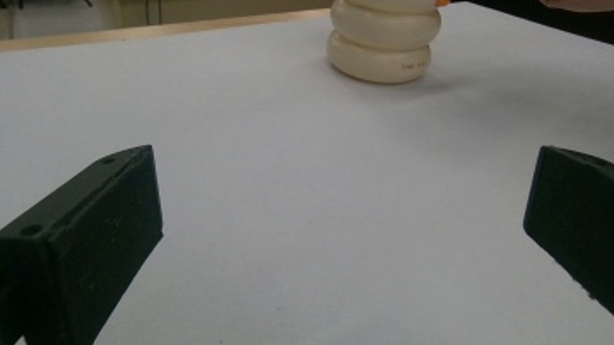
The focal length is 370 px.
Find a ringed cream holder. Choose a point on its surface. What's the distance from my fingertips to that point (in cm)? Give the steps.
Where the fingertips would meet: pixel (334, 177), depth ≈ 11.4 cm
Ringed cream holder: pixel (383, 11), depth ≈ 31.1 cm
Ahead = object depth − fingertip depth = 31.1 − 11.4 = 19.7 cm
Right of the fingertips ≈ 5.9 cm
Down from the fingertips ≈ -12.6 cm
Straight-line distance = √(ahead² + right² + down²) = √(19.7² + 5.9² + (-12.6)²) = 24.1 cm
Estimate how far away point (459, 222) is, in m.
0.208
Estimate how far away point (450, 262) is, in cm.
18.5
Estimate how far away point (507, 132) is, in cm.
29.7
